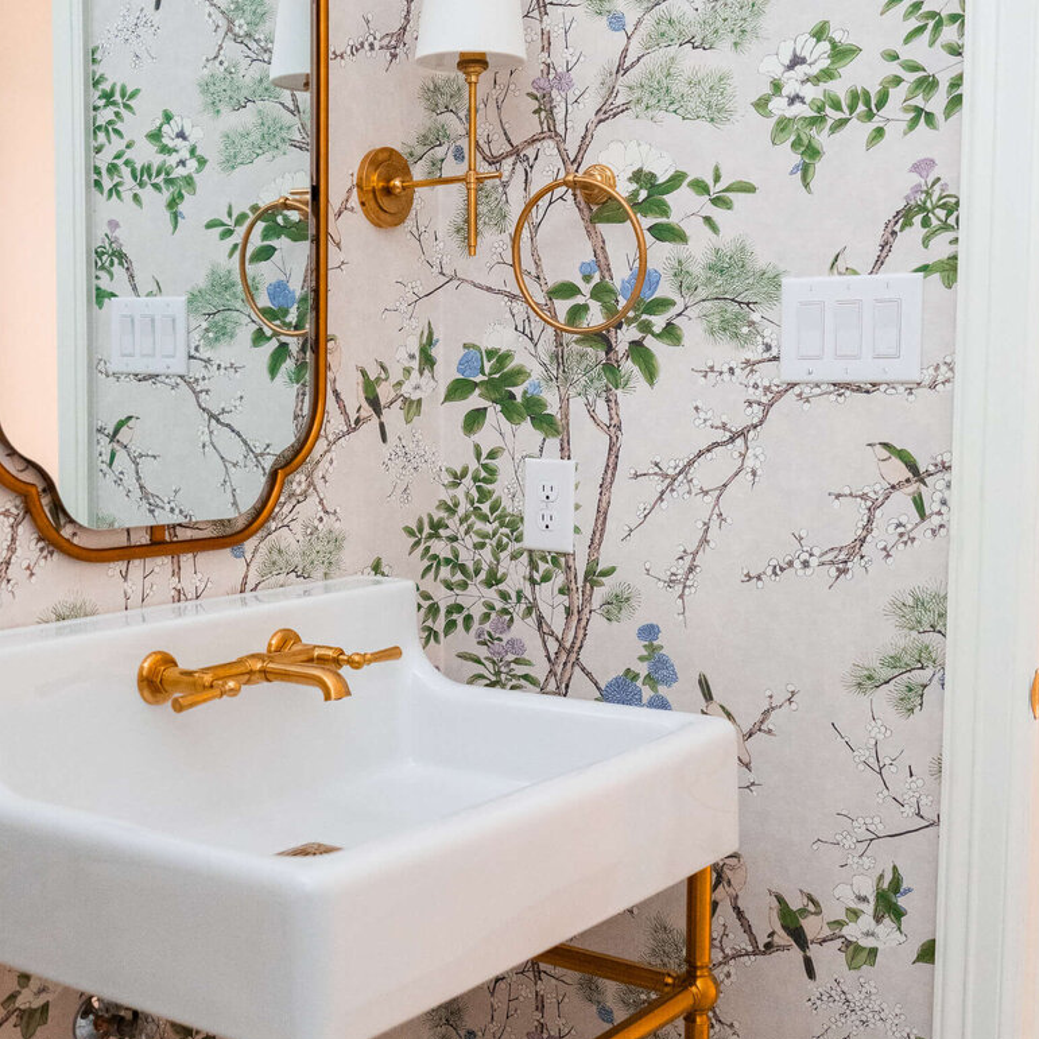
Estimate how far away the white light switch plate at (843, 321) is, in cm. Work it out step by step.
Opposite edges: (781, 327), (922, 327)
True span ≈ 15.1 cm
Apparent span = 922 - 781 = 141 px
Focal length ≈ 1520 px
Depth = focal length * true span / apparent span = 1520 * 15.1 / 141 = 162.8 cm
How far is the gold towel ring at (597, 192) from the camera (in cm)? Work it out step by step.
Opposite edges: (580, 170), (579, 336)
True span ≈ 19.9 cm
Apparent span = sqrt((580 - 579)^2 + (336 - 170)^2) = 166 px
Depth = focal length * true span / apparent span = 1520 * 19.9 / 166 = 182.2 cm
